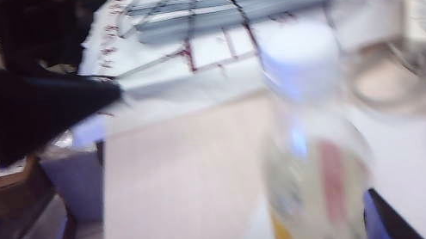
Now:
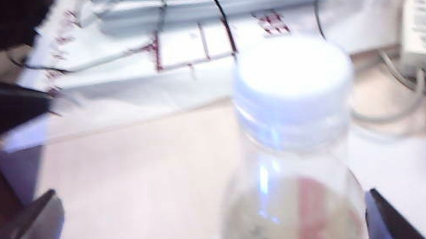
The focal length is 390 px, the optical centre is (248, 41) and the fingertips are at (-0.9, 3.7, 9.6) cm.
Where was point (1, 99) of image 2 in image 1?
[82, 90]
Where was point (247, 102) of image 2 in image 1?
[274, 71]
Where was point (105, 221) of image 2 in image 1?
[164, 198]
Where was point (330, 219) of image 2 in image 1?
[342, 160]
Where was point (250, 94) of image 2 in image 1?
[275, 65]
